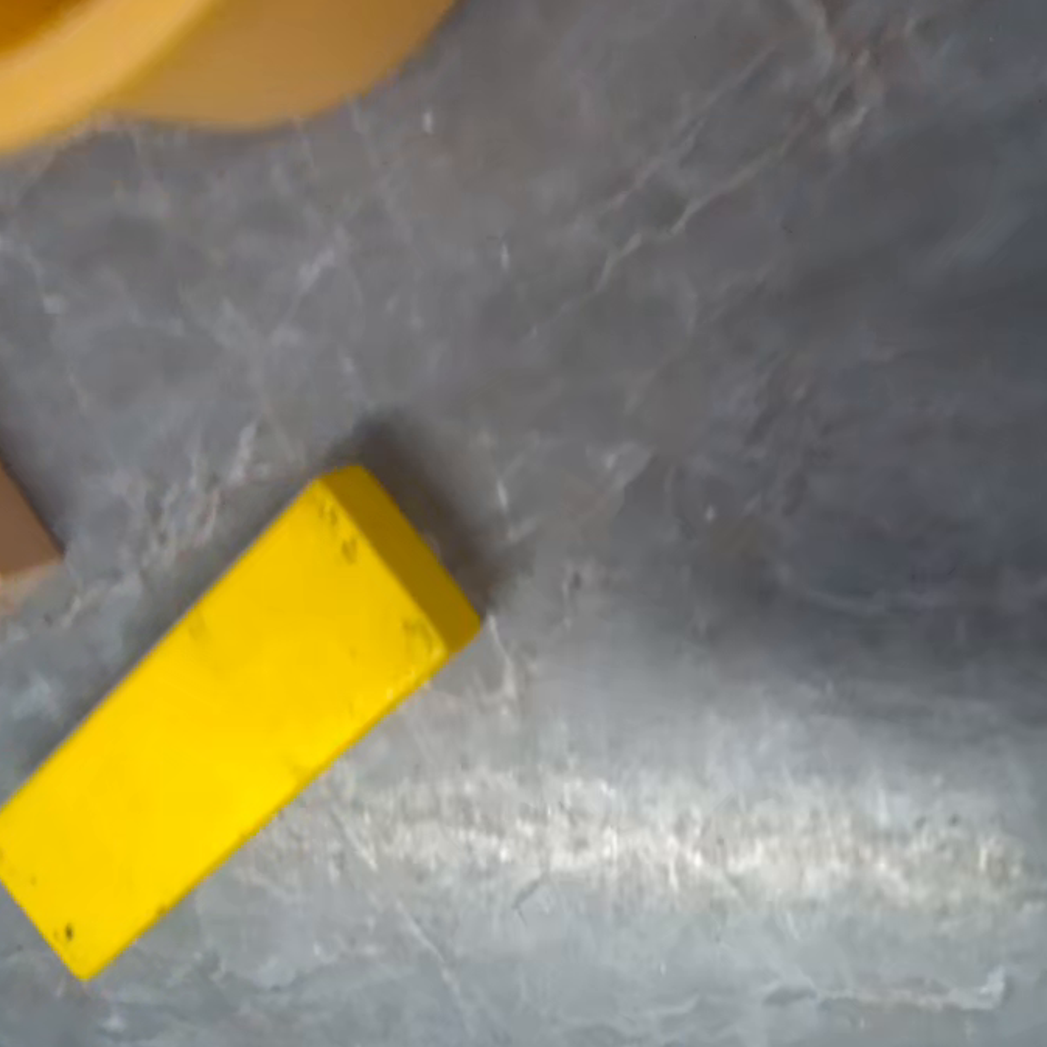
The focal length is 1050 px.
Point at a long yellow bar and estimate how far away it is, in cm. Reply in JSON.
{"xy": [337, 619], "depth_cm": 14.7}
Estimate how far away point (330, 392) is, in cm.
15.6
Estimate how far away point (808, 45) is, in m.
0.13
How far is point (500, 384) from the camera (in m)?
0.15
